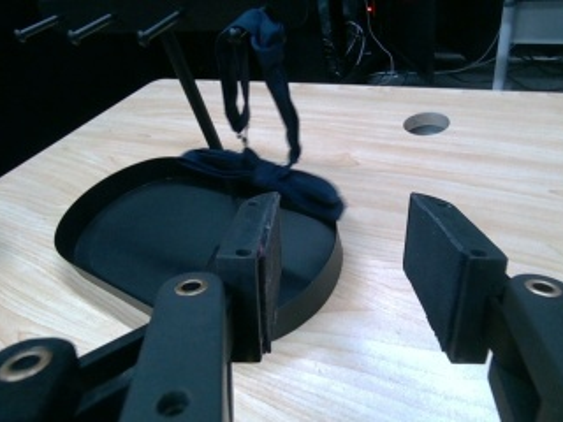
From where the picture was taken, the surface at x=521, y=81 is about 1.61 m away.
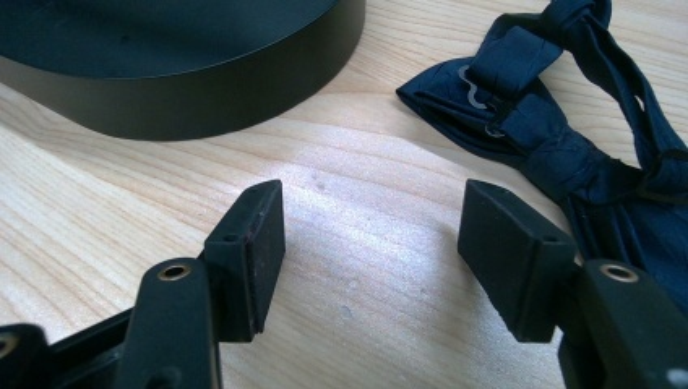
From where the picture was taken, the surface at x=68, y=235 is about 0.11 m away.
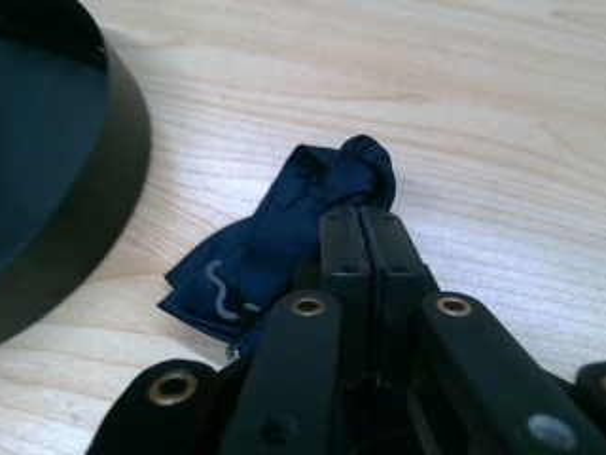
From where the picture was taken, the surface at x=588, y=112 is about 0.15 m away.
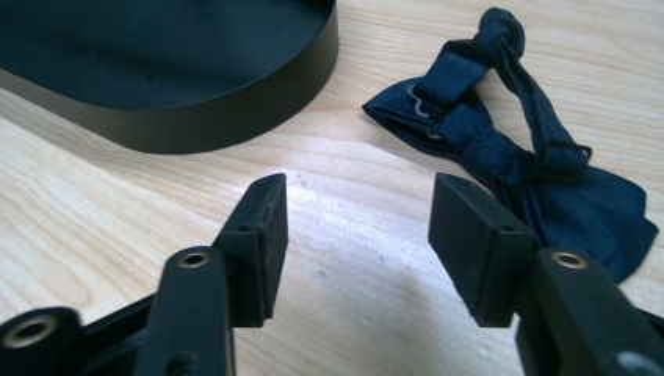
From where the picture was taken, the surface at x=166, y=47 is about 0.20 m away.
